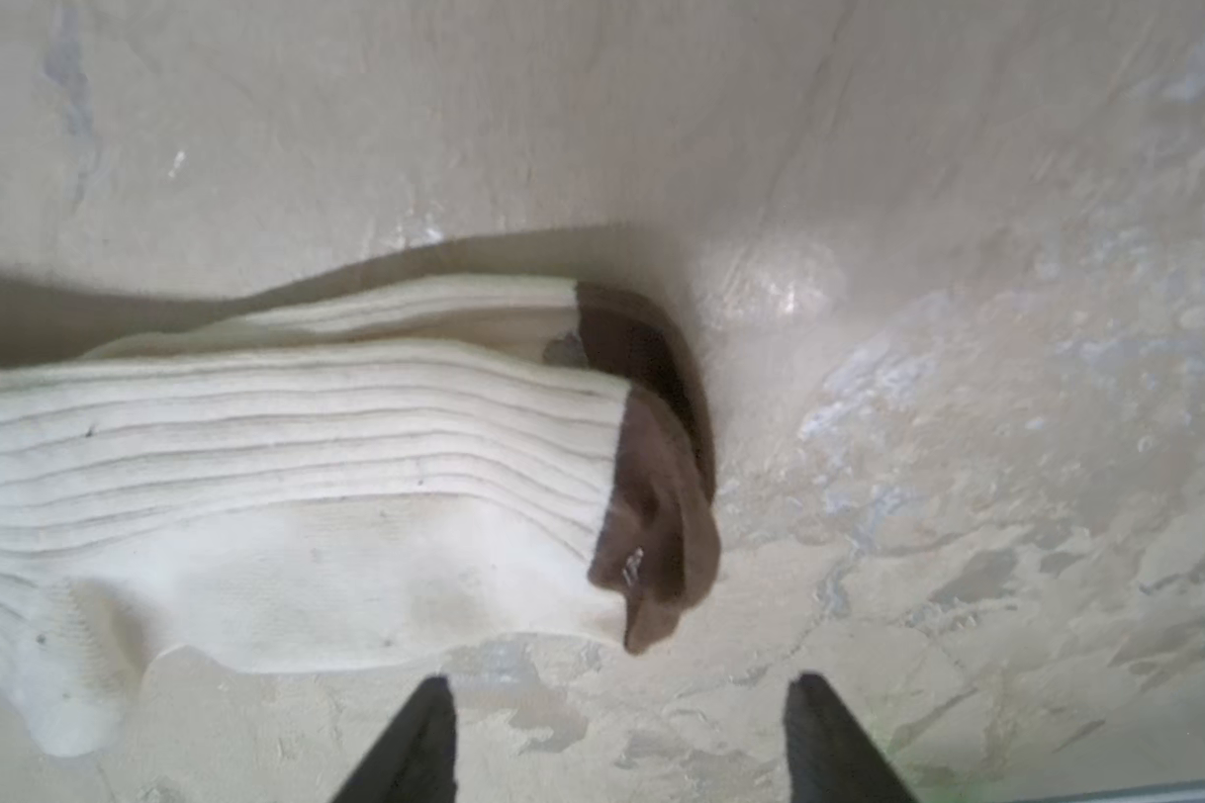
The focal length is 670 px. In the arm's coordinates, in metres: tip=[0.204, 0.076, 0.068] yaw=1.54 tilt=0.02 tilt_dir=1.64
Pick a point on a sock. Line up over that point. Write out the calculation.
Sock: pixel (299, 504)
Where the gripper would land: (621, 510)
Gap right in the image: about -0.068 m
Gap up in the image: about -0.002 m
Image right, in the arm's axes = (cos(yaw), sin(yaw)) = (cos(1.54), sin(1.54)) = (0.031, 1.000)
Image up, in the arm's axes = (-sin(yaw), cos(yaw)) = (-1.000, 0.031)
Move = gap right * image right + gap up * image up = -0.068 * (0.031, 1.000) + (-0.002) * (-1.000, 0.031) = (0.000, -0.068) m
New position = tip + move = (0.204, 0.076) + (0.000, -0.068) = (0.204, 0.008) m
Distance to move = sqrt(0.000^2 + (-0.068)^2) = 0.068 m
Lined up before the move (within 0.02 m)? 0.068 >= 0.02, so no
